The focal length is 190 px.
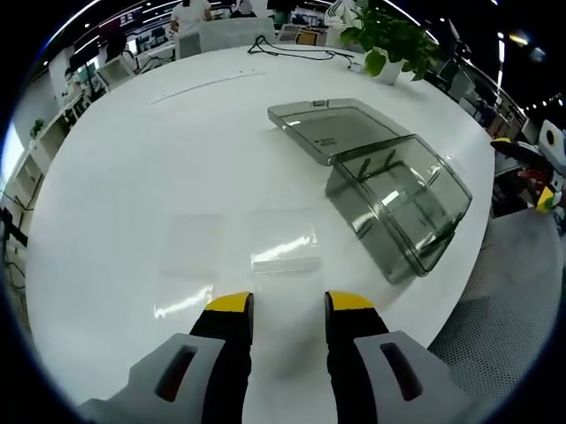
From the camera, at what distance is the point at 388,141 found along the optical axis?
6.83 inches

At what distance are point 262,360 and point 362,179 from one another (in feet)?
0.642

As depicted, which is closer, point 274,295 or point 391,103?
point 274,295

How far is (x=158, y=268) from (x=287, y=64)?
604 mm

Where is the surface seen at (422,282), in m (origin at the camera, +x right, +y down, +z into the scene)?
(0.131, 0.069, 0.137)

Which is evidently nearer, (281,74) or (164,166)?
(164,166)

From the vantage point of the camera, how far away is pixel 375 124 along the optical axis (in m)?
0.224

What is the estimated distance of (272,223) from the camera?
0.157m

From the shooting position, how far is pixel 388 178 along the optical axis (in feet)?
0.657

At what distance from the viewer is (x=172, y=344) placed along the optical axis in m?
0.051

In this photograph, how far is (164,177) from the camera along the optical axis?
17.4cm

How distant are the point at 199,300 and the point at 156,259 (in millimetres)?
54

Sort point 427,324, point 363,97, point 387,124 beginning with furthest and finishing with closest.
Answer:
point 363,97, point 387,124, point 427,324

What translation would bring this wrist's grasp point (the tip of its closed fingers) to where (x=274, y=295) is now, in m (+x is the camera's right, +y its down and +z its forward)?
(-0.013, 0.003, 0.011)

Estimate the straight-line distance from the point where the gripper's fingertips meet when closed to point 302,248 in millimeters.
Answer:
44

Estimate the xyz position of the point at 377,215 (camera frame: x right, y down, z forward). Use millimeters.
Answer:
(63, 2, 120)

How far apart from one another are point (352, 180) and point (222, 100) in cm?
27.8

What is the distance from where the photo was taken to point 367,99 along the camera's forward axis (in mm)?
340

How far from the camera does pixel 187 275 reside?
0.412 ft

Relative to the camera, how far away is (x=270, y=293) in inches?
4.98

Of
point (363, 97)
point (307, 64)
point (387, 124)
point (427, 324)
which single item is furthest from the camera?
point (307, 64)

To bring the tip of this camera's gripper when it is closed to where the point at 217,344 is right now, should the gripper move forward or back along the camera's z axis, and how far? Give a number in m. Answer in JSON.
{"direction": "back", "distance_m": 0.057}

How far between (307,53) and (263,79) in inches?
19.10

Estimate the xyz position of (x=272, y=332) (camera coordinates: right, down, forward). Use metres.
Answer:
(-0.010, 0.085, 0.111)

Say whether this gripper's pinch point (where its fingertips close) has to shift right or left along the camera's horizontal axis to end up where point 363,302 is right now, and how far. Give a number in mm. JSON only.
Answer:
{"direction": "right", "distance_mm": 37}

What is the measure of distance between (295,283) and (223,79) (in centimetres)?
44.3

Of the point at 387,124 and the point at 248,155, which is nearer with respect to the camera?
the point at 248,155
